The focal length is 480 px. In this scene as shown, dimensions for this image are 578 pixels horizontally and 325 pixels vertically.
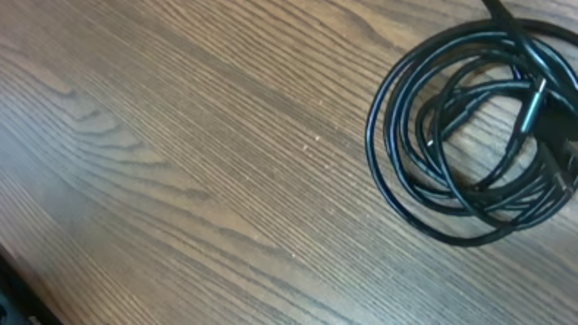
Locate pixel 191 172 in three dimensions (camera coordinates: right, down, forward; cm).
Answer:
(-7.4, 0.8, 36.7)

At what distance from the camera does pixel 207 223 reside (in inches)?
14.12

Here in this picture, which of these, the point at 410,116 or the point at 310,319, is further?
the point at 310,319

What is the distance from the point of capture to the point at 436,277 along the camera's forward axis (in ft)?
0.874

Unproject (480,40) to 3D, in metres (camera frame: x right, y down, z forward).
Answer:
(0.096, -0.061, 0.237)

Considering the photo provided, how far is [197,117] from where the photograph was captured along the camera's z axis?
364mm

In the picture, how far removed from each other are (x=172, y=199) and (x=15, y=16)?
272 mm

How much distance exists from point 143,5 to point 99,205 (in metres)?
0.174

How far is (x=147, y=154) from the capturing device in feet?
1.286

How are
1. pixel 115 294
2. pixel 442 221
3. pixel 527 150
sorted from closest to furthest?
pixel 527 150
pixel 442 221
pixel 115 294

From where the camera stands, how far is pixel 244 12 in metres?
0.340

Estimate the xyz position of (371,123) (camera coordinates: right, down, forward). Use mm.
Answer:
(44, -20, 250)

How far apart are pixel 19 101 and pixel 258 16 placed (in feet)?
0.965

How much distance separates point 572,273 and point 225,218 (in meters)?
0.225

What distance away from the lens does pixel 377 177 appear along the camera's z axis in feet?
0.790

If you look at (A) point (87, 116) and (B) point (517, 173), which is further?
(A) point (87, 116)

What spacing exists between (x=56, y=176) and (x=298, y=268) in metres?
0.271

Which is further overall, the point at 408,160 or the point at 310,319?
the point at 310,319

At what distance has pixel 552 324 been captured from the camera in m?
0.234

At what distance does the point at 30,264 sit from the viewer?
0.483 meters

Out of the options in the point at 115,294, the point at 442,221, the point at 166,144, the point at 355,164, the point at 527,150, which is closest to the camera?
the point at 527,150

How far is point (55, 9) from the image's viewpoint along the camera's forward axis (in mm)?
457

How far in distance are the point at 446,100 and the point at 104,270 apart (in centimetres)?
32.7
